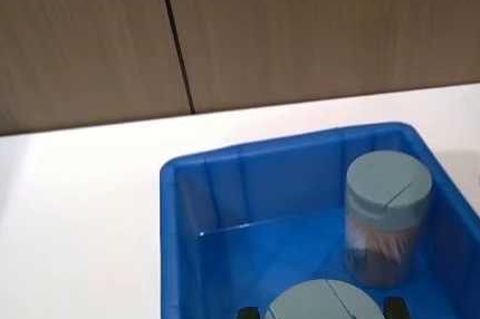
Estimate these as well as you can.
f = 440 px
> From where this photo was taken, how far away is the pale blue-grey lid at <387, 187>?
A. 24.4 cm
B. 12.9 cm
A
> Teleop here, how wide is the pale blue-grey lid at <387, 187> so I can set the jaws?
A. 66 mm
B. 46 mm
B
